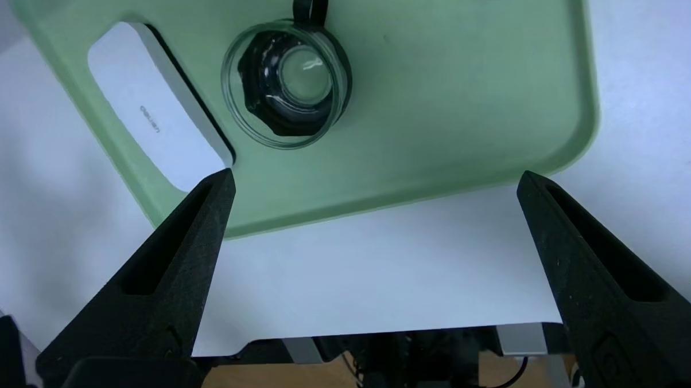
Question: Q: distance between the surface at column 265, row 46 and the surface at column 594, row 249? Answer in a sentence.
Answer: The distance of the surface at column 265, row 46 from the surface at column 594, row 249 is about 0.206m.

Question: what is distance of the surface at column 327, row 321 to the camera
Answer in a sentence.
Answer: Relative to the camera, the surface at column 327, row 321 sits at a depth of 0.382m.

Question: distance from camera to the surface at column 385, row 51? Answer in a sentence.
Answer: The z-distance from the camera to the surface at column 385, row 51 is 0.246m.

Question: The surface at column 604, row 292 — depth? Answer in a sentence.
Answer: The z-distance from the camera to the surface at column 604, row 292 is 0.074m.

